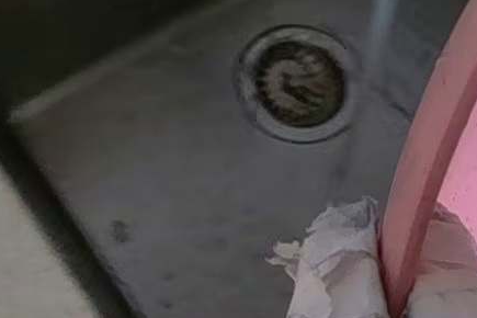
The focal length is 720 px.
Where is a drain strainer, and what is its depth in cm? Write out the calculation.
Position in the image: (296, 66)
Opposite edges: (237, 84), (349, 84)
Apparent span = 349 − 237 = 112 px
Real span ≈ 9.9 cm
Depth = focal length × real span / apparent span = 720 × 9.9 / 112 = 63.6 cm
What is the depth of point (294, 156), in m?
0.611
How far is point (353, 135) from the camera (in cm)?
62.7
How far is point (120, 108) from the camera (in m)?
0.590
